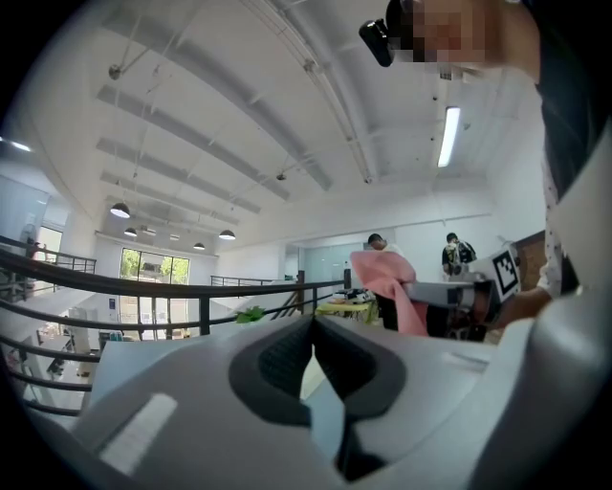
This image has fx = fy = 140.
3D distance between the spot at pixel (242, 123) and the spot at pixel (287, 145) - 106.6 centimeters
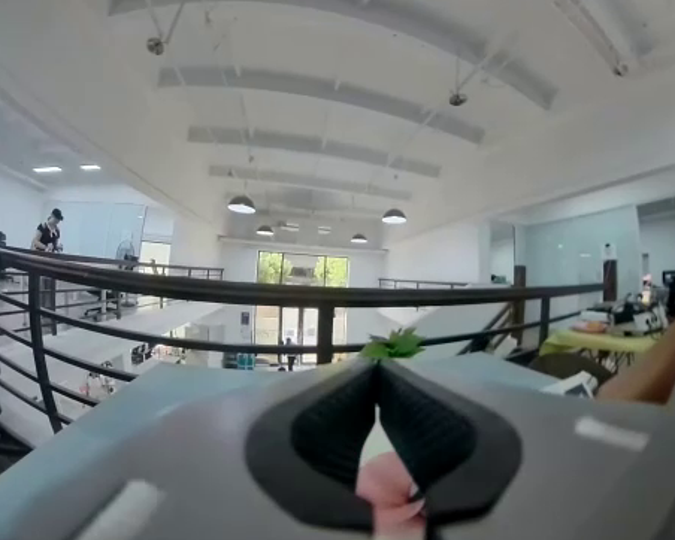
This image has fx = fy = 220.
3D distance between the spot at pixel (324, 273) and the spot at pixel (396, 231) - 270.7 centimeters
